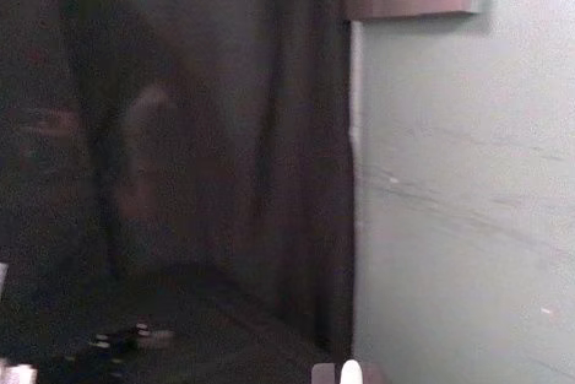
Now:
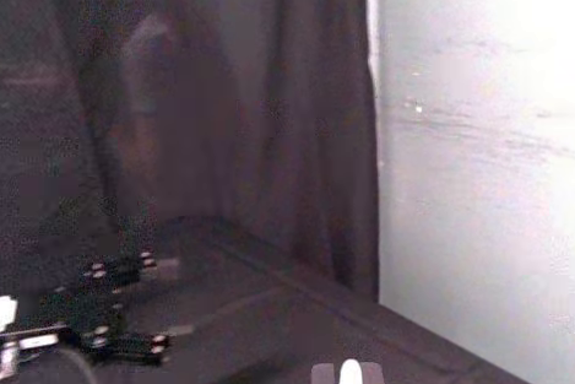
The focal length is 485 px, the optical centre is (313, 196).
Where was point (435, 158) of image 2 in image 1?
[407, 225]
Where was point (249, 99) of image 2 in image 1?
[242, 163]
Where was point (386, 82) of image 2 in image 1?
[367, 153]
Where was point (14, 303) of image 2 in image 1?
[34, 372]
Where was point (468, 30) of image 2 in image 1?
[438, 118]
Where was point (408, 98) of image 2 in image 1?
[385, 169]
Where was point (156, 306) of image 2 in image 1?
[147, 357]
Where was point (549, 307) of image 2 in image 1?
[500, 368]
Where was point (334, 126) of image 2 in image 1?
[317, 190]
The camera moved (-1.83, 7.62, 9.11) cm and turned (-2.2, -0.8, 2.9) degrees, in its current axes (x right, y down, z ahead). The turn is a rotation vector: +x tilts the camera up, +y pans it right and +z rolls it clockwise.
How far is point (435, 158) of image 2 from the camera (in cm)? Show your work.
Same point in image 1: (407, 225)
Lens distortion: small
Corrected for the turn = (407, 225) rotated by (2.2, 0.8, -2.9) degrees = (415, 201)
Disparity in y = 201 − 158 = 43 px
Pixels from centre = 201 − 196 = 5 px
Depth = (focal length × move down − pixels from centre × move ahead) ÷ disparity = (485 × 7.62 − 5 × 9.11) ÷ 43 = (3695.7 − 45.55) ÷ 43 = 3650.15 ÷ 43 = 84.9 cm
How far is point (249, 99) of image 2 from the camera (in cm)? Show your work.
Same point in image 1: (242, 163)
Lens distortion: small
Corrected for the turn = (242, 163) rotated by (2.2, 0.8, -2.9) degrees = (247, 148)
Disparity in y = 148 − 99 = 49 px
Pixels from centre = 148 − 196 = -48 px
Depth = (focal length × move down − pixels from centre × move ahead) ÷ disparity = (485 × 7.62 − (-48) × 9.11) ÷ 49 = (3695.7 − (-437.28)) ÷ 49 = 4132.98 ÷ 49 = 84.3 cm
